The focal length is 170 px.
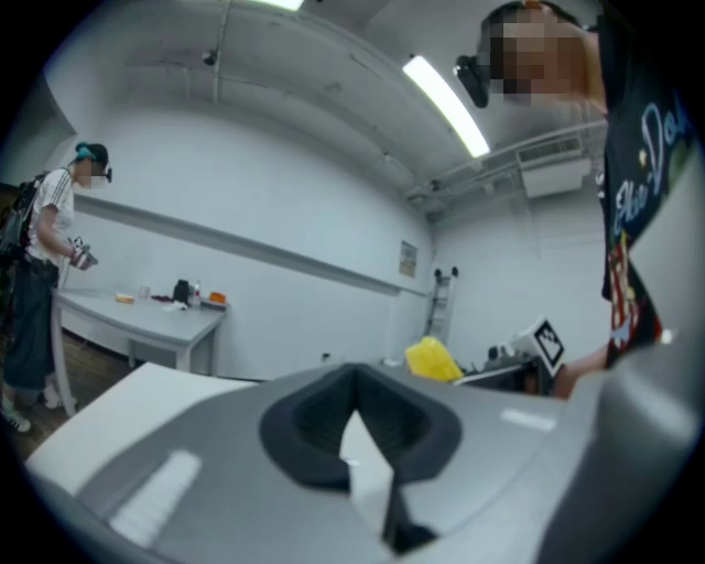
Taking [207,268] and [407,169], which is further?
[407,169]

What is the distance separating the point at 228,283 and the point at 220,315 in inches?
15.38

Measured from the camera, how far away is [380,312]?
8.325ft

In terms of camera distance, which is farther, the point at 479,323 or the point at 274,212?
the point at 479,323

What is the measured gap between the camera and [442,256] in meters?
3.078

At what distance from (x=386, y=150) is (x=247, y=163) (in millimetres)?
1752

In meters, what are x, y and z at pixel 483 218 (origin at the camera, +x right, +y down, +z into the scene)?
(2.327, -1.147, 2.471)

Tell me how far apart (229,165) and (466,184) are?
3.293 meters

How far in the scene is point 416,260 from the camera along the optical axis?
296.2 centimetres

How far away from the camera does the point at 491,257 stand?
7.478 ft

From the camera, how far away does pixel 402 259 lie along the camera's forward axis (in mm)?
2739

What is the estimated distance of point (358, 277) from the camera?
231.6cm

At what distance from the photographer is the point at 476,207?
2.592 m

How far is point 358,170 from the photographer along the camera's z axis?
7.356 feet

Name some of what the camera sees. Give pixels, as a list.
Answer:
- corn cob (433, 358)

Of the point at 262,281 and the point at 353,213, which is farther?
the point at 353,213

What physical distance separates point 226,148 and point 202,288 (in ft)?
5.122

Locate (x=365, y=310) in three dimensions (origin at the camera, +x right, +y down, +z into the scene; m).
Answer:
(0.148, 0.417, 2.384)
